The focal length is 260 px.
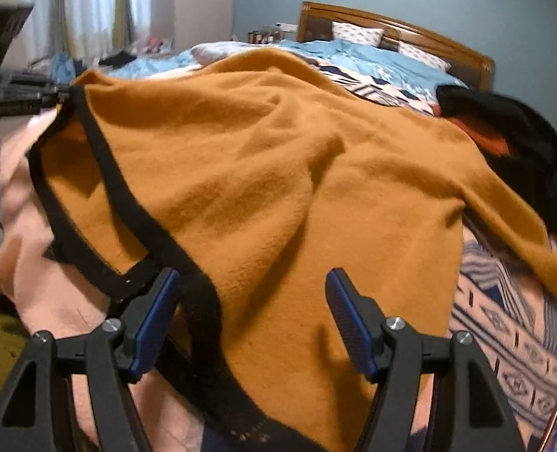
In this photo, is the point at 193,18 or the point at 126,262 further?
the point at 193,18

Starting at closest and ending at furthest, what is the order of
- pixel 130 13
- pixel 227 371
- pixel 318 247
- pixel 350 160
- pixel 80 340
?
pixel 80 340 < pixel 227 371 < pixel 318 247 < pixel 350 160 < pixel 130 13

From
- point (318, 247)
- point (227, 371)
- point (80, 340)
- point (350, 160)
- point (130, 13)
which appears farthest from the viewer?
point (130, 13)

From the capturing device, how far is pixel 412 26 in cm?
150.1

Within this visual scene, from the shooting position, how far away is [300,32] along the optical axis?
204.9 centimetres

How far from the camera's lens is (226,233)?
148mm

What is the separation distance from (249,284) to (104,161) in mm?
139

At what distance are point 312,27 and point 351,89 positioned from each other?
2189 mm

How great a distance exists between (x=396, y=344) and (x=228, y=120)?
22.4 cm

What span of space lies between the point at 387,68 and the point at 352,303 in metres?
1.648

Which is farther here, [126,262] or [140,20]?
[140,20]

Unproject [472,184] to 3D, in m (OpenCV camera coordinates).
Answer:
(0.214, -0.040, 0.225)

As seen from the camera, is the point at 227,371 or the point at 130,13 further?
the point at 130,13

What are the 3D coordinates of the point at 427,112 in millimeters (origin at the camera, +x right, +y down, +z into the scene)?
(339, -241, 470)

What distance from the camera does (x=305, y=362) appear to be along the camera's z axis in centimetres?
12.0

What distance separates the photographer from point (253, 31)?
2.402 m

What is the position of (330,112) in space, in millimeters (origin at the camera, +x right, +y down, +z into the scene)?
(66, -137, 294)

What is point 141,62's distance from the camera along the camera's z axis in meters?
0.979

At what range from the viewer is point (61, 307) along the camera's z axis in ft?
0.365

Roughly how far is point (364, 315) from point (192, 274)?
8.1 centimetres

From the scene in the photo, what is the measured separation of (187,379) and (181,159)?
154mm

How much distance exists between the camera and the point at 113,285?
0.395 feet

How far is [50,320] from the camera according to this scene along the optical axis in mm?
104
